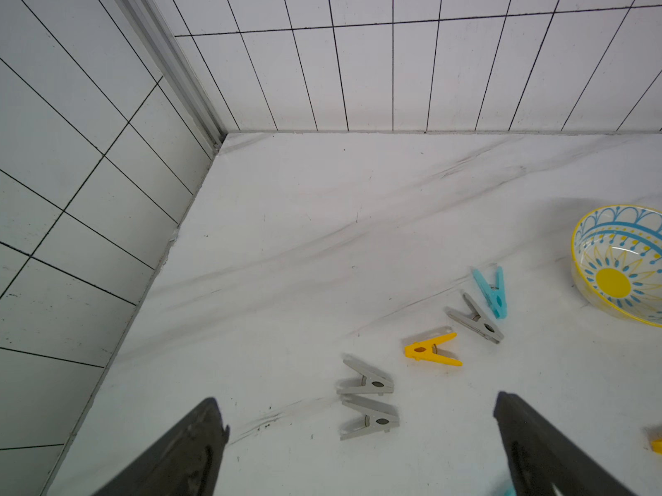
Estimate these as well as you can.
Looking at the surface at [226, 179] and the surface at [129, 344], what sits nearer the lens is the surface at [129, 344].
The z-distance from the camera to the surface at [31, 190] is 313 millimetres.
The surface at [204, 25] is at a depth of 409 millimetres.
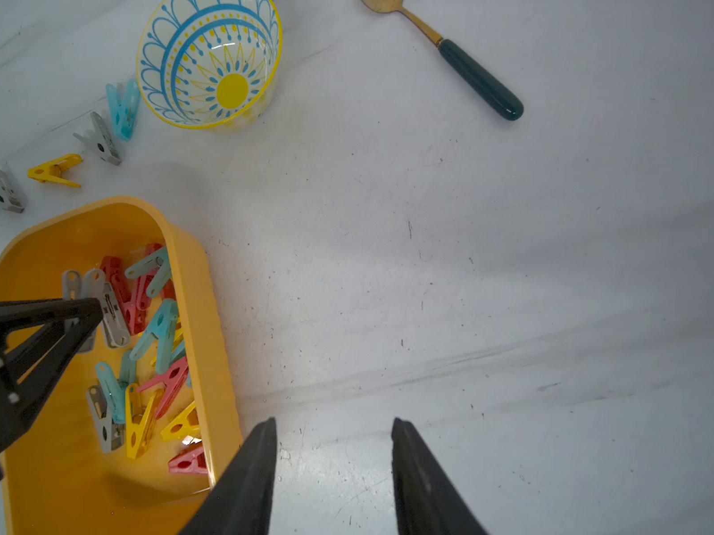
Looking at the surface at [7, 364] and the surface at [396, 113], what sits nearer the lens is the surface at [7, 364].
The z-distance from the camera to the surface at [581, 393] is 227 millimetres.
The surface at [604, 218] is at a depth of 238 millimetres.
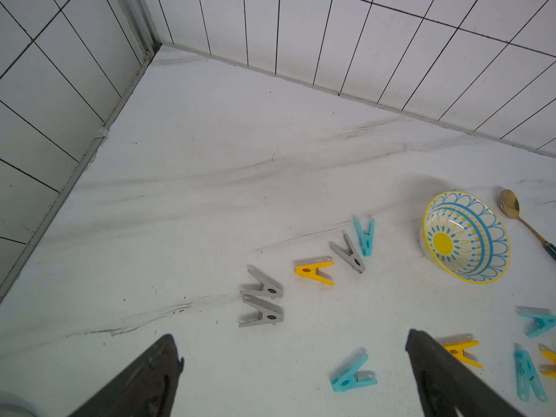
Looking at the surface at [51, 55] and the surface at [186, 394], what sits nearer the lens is the surface at [186, 394].
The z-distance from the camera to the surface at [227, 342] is 289 millimetres.
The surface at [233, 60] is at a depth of 469 millimetres.
